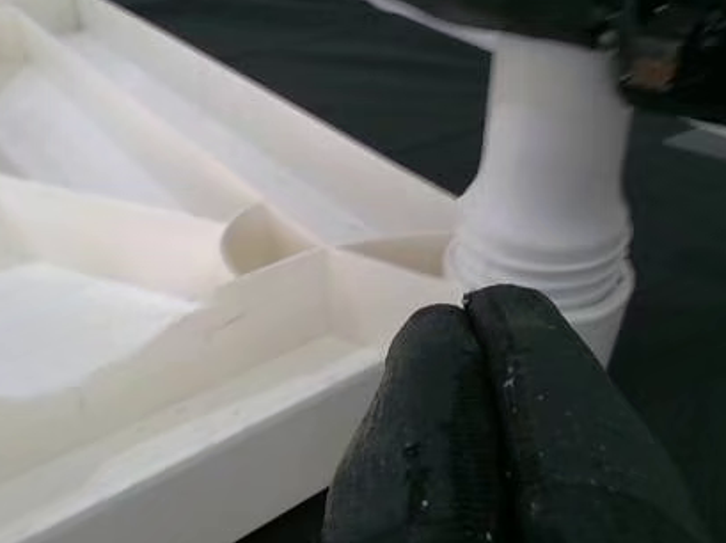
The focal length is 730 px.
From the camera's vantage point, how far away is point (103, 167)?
0.963 feet

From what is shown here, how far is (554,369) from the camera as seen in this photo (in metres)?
0.072

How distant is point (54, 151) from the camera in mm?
302

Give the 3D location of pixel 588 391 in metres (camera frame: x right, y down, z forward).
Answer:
(0.022, 0.011, 0.070)

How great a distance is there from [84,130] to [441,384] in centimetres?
28.3

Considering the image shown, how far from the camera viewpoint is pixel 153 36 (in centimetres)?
37.1

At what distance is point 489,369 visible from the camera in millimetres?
75

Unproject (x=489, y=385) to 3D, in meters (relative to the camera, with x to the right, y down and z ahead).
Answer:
(0.013, 0.011, 0.073)

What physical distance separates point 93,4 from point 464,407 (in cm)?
43.6

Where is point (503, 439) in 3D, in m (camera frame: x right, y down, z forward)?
(0.013, 0.015, 0.066)

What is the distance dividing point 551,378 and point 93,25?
1.410ft

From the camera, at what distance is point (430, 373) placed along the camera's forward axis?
0.244 feet

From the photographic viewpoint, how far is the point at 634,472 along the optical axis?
2.41 inches

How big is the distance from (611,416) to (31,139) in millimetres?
295

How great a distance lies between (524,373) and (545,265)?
99 mm

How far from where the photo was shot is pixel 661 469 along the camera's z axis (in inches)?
2.50

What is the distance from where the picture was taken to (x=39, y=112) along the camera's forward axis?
0.328 meters
